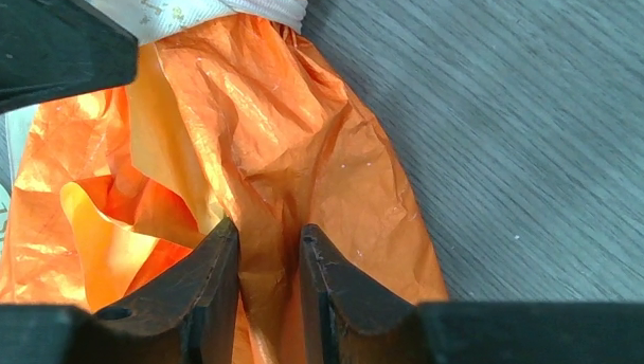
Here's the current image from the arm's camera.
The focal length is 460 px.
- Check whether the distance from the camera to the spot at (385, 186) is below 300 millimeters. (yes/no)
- Yes.
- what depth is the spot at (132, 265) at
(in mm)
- 147 millimeters.
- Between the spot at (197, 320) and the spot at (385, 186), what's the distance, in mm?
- 95 millimeters.
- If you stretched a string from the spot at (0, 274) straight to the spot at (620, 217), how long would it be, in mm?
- 222 millimeters.
